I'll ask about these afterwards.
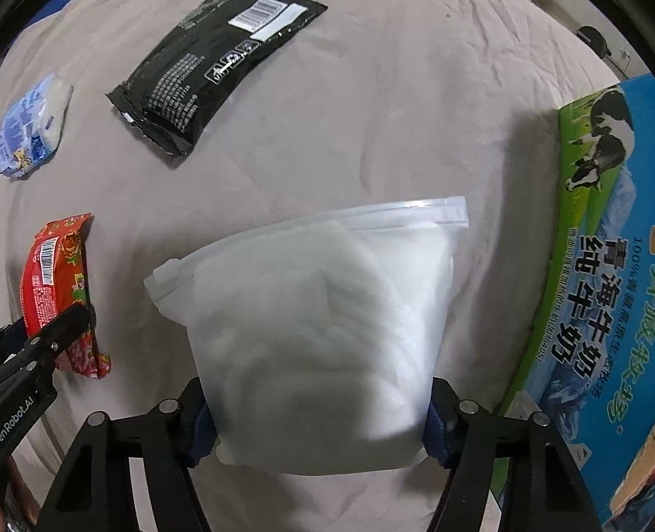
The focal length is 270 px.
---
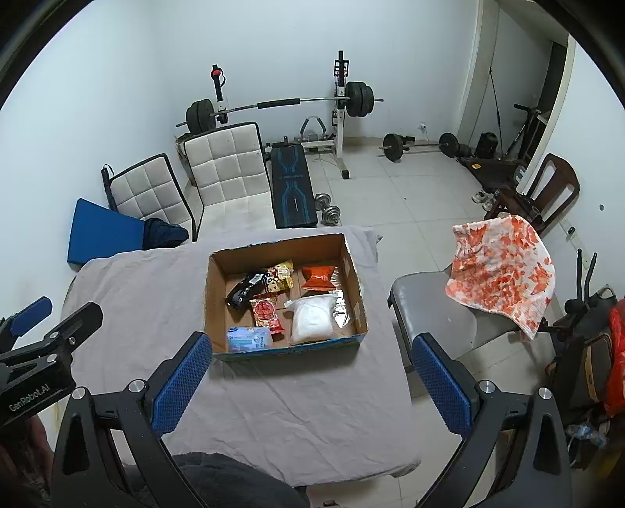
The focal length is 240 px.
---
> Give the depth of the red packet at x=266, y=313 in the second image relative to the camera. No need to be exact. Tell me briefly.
About 56 cm from the camera.
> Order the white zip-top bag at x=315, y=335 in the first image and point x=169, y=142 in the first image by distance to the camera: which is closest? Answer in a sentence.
I'd say the white zip-top bag at x=315, y=335 in the first image.
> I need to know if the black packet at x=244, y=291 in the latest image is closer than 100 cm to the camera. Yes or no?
yes
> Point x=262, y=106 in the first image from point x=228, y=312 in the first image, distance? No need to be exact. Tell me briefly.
Estimated: 9 cm.
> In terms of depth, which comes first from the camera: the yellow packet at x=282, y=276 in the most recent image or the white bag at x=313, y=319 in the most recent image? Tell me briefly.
The white bag, it seems.
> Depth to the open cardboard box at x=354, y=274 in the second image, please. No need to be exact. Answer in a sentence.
That's 53 cm.
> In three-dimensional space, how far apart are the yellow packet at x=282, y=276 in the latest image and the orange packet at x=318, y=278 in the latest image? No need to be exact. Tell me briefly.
Around 10 cm, point to point.
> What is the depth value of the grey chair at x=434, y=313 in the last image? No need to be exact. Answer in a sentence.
It's about 89 cm away.
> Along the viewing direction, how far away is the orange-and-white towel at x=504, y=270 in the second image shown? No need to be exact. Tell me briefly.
70 cm, roughly.
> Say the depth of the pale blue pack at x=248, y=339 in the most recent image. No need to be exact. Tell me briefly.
Around 50 cm.
